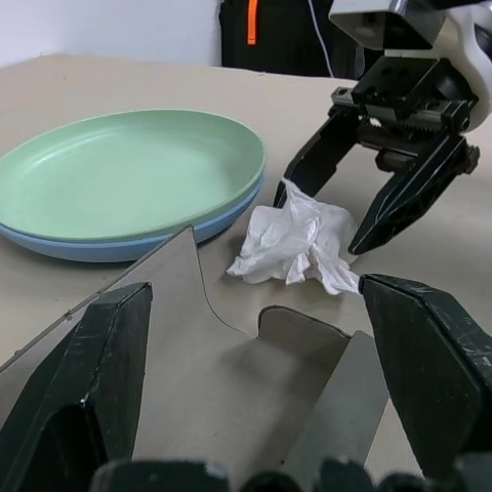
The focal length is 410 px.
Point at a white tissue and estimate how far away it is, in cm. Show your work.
Pixel: (296, 243)
Edge pixels: (249, 223), (349, 267)
Size in pixels = √((349 - 249)² + (267 - 223)²) = 109 px
Actual size ≈ 5.7 cm
Depth = focal length × actual size / size in pixels = 410 × 5.7 / 109 = 21.4 cm
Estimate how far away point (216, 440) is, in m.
0.15
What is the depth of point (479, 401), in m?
0.06
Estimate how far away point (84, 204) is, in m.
0.28
